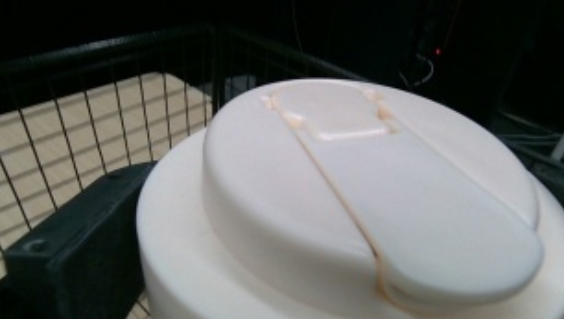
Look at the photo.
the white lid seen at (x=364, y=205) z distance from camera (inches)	2.3
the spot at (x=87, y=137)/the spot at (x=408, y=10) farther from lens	spot at (x=408, y=10)
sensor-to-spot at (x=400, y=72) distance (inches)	59.7
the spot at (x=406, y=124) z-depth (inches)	3.0
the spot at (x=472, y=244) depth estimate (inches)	2.1
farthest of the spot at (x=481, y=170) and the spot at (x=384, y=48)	spot at (x=384, y=48)
